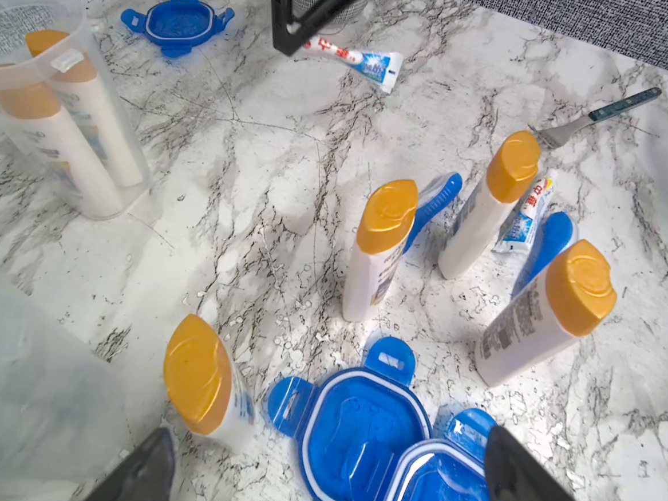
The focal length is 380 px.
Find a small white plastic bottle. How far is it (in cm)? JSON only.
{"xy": [512, 169], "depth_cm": 21.3}
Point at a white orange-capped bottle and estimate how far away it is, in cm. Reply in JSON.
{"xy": [394, 200], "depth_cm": 19.5}
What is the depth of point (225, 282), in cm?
28.9
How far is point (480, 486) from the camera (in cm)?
22.6
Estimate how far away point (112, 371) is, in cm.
24.1
